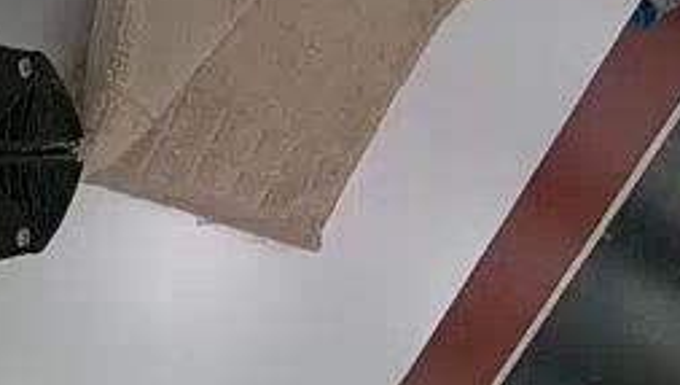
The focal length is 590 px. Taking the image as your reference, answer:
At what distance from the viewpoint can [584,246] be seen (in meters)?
2.882

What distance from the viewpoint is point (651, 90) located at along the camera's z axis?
253.8 centimetres

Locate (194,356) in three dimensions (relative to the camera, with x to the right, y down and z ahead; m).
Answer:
(-0.104, 0.116, 0.416)

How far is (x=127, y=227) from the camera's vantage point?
0.330 meters

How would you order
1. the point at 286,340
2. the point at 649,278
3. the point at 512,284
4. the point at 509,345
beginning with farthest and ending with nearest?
the point at 649,278, the point at 509,345, the point at 512,284, the point at 286,340

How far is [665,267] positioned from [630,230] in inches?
33.41

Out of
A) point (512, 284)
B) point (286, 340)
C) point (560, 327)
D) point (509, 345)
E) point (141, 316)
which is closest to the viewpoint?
point (141, 316)

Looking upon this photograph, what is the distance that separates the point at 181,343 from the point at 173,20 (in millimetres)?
232

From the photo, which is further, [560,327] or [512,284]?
[560,327]

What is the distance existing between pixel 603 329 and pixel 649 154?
4.184 ft

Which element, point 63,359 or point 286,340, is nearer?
point 63,359

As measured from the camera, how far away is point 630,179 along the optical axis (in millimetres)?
2838

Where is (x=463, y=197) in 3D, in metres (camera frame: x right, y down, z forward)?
(0.106, 0.004, 0.526)

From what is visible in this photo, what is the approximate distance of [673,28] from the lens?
240.1cm

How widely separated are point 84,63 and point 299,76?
0.414ft

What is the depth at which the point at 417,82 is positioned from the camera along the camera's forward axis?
1.385 feet

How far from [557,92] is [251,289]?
1.070 feet

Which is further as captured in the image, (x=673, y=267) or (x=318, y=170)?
(x=673, y=267)

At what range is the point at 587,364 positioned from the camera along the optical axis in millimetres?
3776

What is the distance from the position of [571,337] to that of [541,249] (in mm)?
1015

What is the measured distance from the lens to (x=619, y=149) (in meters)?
2.618

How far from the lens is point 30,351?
330 mm

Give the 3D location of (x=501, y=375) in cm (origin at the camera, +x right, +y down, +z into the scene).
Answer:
(77.2, 88.6, 301.7)
